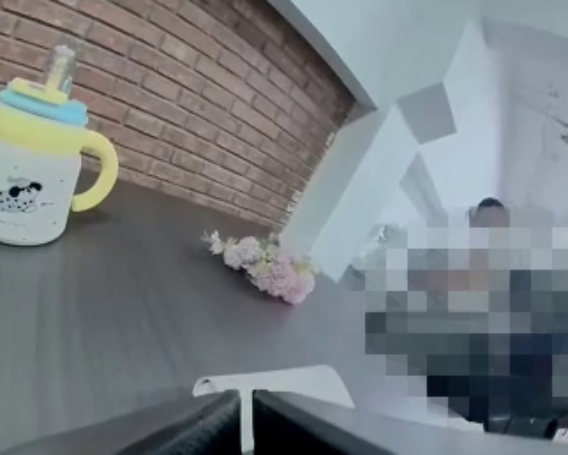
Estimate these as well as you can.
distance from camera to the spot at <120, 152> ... 684 millimetres
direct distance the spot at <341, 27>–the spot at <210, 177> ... 694 millimetres
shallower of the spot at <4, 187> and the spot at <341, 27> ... The spot at <4, 187>
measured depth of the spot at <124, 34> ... 553 millimetres
